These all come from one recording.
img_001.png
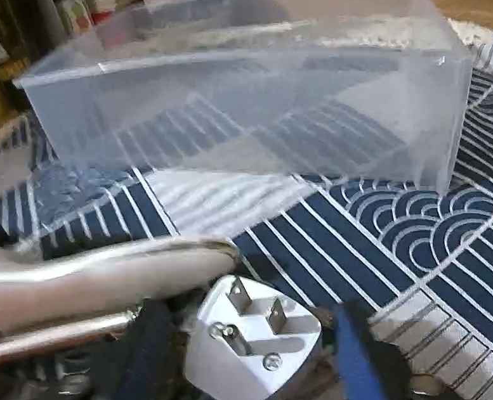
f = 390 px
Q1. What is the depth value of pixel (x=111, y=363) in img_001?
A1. 7.9cm

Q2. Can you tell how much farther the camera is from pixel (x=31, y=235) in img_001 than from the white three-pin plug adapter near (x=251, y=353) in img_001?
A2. 10.7cm

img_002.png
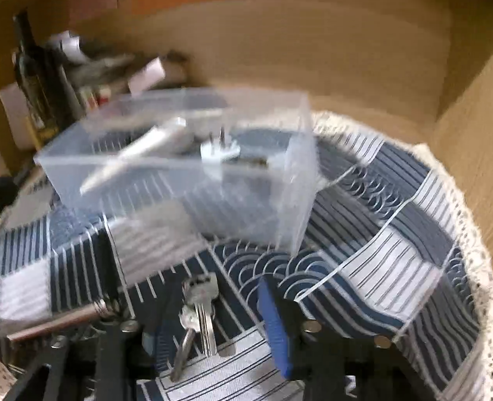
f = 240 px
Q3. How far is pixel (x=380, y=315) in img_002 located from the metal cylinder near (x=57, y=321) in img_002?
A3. 23.2cm

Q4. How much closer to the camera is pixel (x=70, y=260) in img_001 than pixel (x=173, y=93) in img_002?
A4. 11.8cm

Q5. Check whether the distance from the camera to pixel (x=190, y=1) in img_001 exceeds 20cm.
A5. Yes

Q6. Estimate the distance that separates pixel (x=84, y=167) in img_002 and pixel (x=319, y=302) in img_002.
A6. 20.7cm

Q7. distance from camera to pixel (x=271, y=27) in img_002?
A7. 28.9cm

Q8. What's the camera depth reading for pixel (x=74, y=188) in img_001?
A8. 23.8cm

